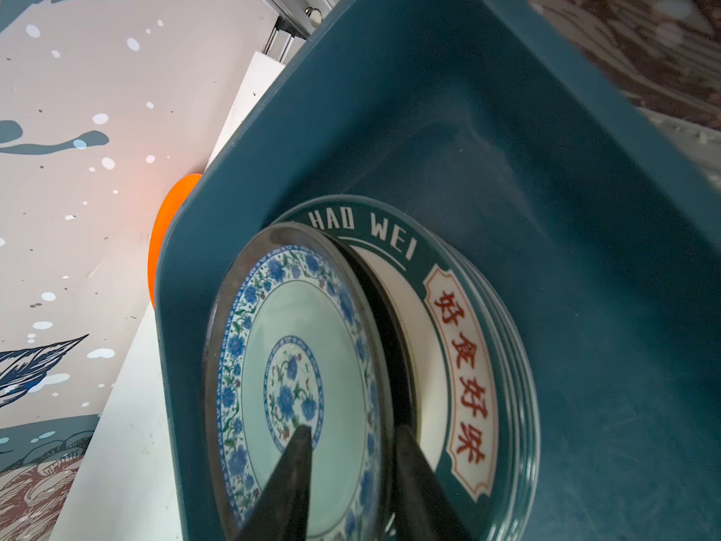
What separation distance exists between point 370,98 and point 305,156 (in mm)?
51

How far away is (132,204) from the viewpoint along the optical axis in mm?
323

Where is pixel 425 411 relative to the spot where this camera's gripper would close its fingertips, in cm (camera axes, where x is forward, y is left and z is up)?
(3.0, -3.0, -0.4)

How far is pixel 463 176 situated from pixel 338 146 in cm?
7.8

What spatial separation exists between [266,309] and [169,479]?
0.275 m

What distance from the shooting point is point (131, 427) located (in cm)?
37.1

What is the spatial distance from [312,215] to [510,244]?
0.103 metres

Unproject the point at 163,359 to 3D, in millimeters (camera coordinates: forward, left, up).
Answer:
(195, 129, -54)

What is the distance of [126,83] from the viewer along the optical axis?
0.864 feet

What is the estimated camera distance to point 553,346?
0.140 metres

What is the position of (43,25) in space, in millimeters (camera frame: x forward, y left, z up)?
(215, 236, 170)

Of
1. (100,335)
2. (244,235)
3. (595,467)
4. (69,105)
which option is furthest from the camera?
(100,335)

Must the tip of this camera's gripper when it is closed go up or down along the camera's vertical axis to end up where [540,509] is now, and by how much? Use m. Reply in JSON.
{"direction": "down", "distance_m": 0.050}

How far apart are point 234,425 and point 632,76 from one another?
0.273m

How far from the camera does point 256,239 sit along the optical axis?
166mm

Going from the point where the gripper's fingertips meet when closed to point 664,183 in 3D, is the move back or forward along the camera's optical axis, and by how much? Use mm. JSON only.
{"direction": "back", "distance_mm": 22}

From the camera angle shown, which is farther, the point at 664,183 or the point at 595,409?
the point at 595,409

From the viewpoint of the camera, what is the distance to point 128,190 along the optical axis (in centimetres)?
31.3

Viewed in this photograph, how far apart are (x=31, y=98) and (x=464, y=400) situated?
0.369 metres

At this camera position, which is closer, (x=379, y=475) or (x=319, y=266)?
(x=379, y=475)

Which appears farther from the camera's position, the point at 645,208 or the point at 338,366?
the point at 338,366

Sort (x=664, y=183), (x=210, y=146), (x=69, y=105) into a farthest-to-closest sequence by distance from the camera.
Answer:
(x=210, y=146) → (x=69, y=105) → (x=664, y=183)

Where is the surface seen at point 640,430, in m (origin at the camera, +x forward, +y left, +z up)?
(0.122, -0.108, -0.058)

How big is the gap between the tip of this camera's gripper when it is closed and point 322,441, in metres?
0.047

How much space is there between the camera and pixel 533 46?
3.58 inches

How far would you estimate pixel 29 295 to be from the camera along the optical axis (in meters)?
0.309

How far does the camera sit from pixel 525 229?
0.487 feet
